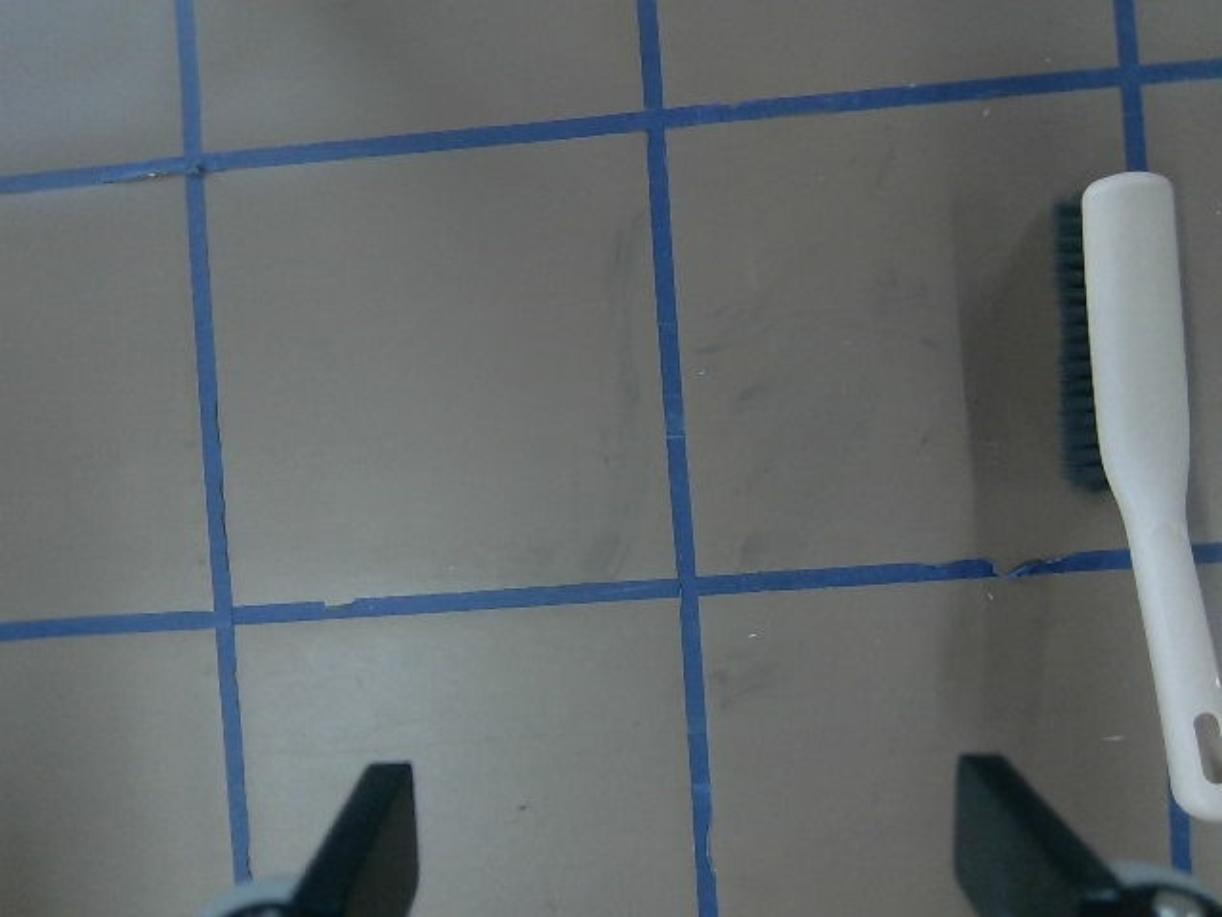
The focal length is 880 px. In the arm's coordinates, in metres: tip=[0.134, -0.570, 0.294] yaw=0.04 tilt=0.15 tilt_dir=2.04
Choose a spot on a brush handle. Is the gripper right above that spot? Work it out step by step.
Brush handle: at (1135, 314)
Spot straight below the gripper: (678, 597)
Gap right in the picture ≈ 0.204 m
Gap up in the picture ≈ 0.129 m
Picture right, in the arm's axes = (cos(yaw), sin(yaw)) = (cos(0.04), sin(0.04)) = (0.999, 0.040)
Picture up, in the arm's axes = (-sin(yaw), cos(yaw)) = (-0.040, 0.999)
Move = gap right × picture right + gap up × picture up = 0.204 × (0.999, 0.040) + 0.129 × (-0.040, 0.999) = (0.199, 0.137) m
New position = tip + move = (0.134, -0.570) + (0.199, 0.137) = (0.333, -0.433) m
Distance to move = √(0.199² + 0.137²) = 0.242 m
Lined up (within 0.02 m)? 0.242 ≥ 0.02, so no
